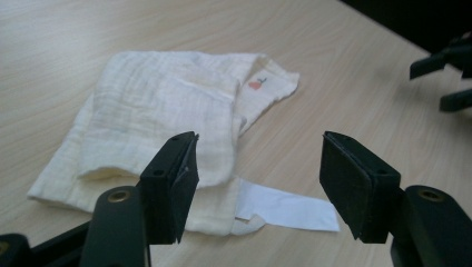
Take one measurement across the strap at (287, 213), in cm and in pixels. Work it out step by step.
Actual size ≈ 2.7 cm
Opposite edges: (285, 226), (292, 194)
Size in the image = √((292 − 285)² + (226 − 194)²) = 33 px
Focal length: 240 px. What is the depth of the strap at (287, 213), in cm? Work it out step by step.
Distance = focal length × actual size ÷ size in the image = 240 × 2.7 ÷ 33 = 19.6 cm
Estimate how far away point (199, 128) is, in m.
0.187
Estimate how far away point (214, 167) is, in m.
0.173
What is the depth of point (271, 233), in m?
0.184
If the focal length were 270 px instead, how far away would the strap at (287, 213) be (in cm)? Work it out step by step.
Distance = focal length × actual size ÷ size in the image = 270 × 2.7 ÷ 33 = 22.1 cm
